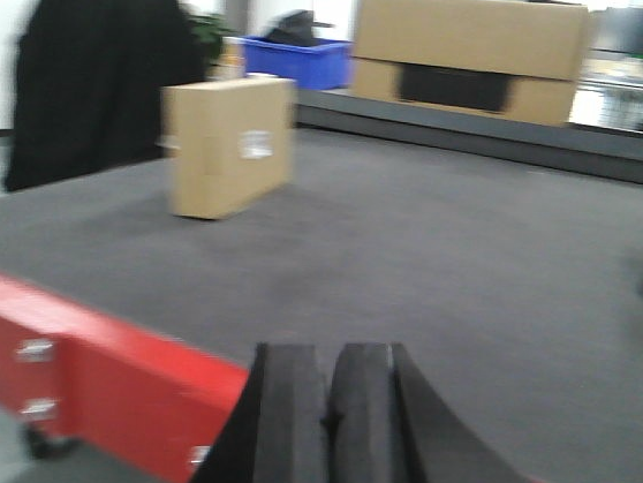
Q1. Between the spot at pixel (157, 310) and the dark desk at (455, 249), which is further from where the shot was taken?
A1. The dark desk at (455, 249)

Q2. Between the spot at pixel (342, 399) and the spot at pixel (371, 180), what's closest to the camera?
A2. The spot at pixel (342, 399)

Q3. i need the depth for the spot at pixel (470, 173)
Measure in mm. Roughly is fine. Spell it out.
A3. Nine hundred eighty millimetres

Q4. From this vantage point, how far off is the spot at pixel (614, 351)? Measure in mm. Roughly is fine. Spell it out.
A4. Four hundred seventy-one millimetres

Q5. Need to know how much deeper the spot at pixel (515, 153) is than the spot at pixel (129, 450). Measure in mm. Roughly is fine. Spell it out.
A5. Six hundred ninety-three millimetres

